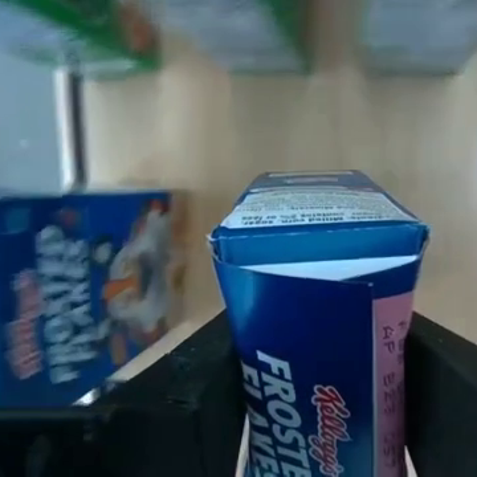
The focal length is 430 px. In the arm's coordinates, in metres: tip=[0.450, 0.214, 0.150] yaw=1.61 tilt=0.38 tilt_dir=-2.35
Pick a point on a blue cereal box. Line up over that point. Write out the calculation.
Blue cereal box: at (317, 243)
Where the gripper would land: (317, 317)
Offset right in the image ≈ 0.007 m
Offset up in the image ≈ 0.022 m
Image right, in the arm's axes = (cos(yaw), sin(yaw)) = (cos(1.61), sin(1.61)) = (-0.039, 0.999)
Image up, in the arm's axes = (-sin(yaw), cos(yaw)) = (-0.999, -0.039)
Move = offset right × image right + offset up × image up = 0.007 × (-0.039, 0.999) + 0.022 × (-0.999, -0.039) = (-0.022, 0.006) m
Target = tip + move = (0.450, 0.214) + (-0.022, 0.006) = (0.428, 0.220) m
Length of the move = √((-0.022)² + 0.006²) = 0.023 m
Lined up before moving (within 0.02 m)? 0.023 ≥ 0.02, so no
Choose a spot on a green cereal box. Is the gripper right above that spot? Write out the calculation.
Green cereal box: at (249, 32)
Where the gripper would land: (317, 317)
Offset right in the image ≈ -0.030 m
Offset up in the image ≈ 0.087 m
Image right, in the arm's axes = (cos(yaw), sin(yaw)) = (cos(1.61), sin(1.61)) = (-0.039, 0.999)
Image up, in the arm's axes = (-sin(yaw), cos(yaw)) = (-0.999, -0.039)
Move = offset right × image right + offset up × image up = -0.030 × (-0.039, 0.999) + 0.087 × (-0.999, -0.039) = (-0.086, -0.033) m
Target = tip + move = (0.450, 0.214) + (-0.086, -0.033) = (0.364, 0.181) m
Length of the move = √((-0.086)² + (-0.033)²) = 0.092 m
Lined up (within 0.02 m)? 0.092 ≥ 0.02, so no
